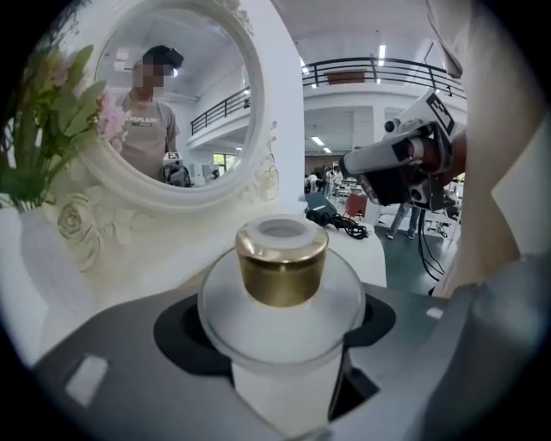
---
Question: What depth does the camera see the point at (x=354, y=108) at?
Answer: 1.873 meters

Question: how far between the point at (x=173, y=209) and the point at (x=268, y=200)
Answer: 0.334 meters

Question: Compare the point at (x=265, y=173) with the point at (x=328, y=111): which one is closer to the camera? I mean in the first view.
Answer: the point at (x=265, y=173)

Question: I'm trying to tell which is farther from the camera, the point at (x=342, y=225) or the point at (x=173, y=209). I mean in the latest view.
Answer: the point at (x=342, y=225)

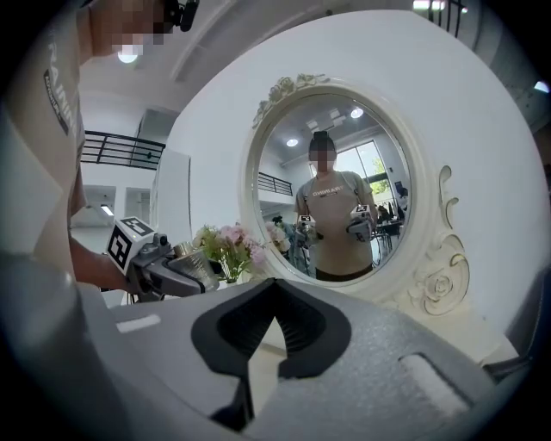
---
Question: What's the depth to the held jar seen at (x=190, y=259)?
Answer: 0.179 meters

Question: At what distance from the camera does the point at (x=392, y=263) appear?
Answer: 0.208 meters

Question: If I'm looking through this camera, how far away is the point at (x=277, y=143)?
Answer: 0.419 meters

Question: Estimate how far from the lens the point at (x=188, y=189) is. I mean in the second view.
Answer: 0.965 meters

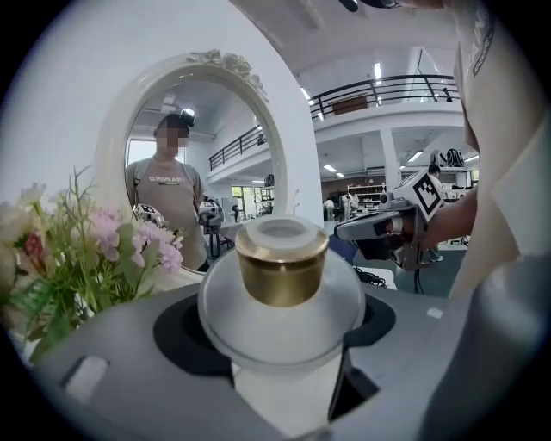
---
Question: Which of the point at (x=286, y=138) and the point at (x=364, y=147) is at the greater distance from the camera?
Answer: the point at (x=364, y=147)

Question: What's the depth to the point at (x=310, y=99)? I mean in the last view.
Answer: 2.559 meters

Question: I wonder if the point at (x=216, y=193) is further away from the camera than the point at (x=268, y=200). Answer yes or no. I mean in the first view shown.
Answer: no

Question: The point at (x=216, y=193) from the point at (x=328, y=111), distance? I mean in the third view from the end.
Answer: 3.231 meters

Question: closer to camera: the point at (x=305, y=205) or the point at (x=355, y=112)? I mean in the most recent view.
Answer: the point at (x=305, y=205)

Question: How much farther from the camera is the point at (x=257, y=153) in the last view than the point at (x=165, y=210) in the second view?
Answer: 2.891 meters

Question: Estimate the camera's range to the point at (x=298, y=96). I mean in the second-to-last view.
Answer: 0.329 meters

